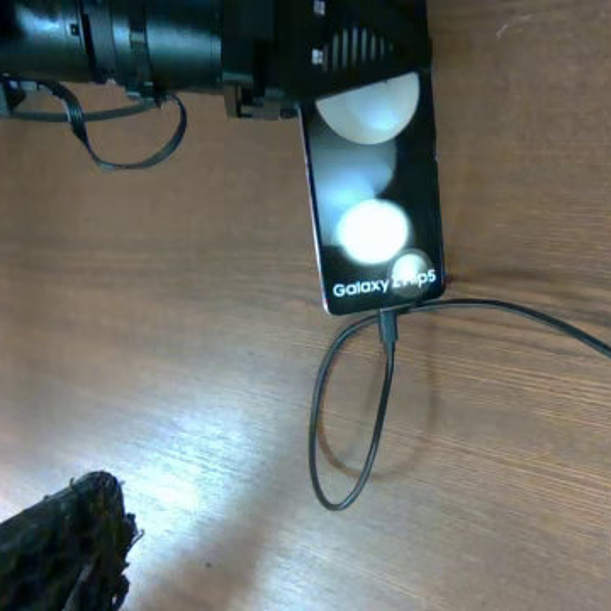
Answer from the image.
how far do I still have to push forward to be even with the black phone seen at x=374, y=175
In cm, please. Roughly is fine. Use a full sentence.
Moving straight along its axis, the tool tip reaches the level of the black phone seen at x=374, y=175 after 23 cm.
